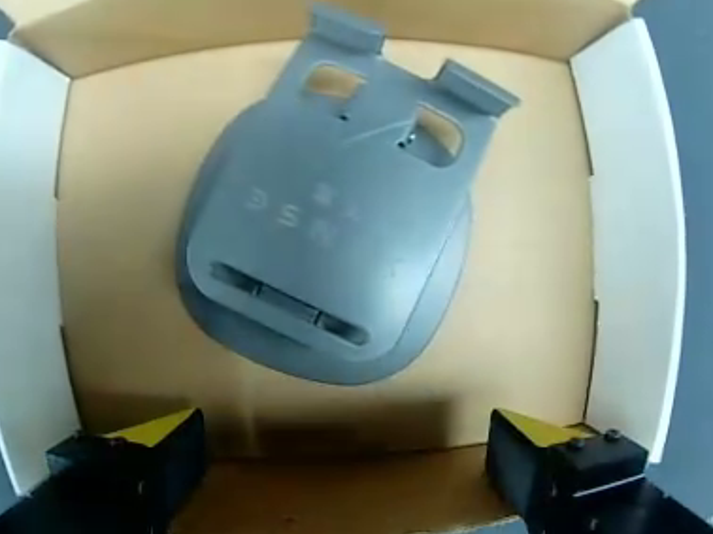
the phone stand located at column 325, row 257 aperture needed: 0.084 m
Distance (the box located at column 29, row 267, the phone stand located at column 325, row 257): 0.096 m
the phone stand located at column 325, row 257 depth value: 0.098 m
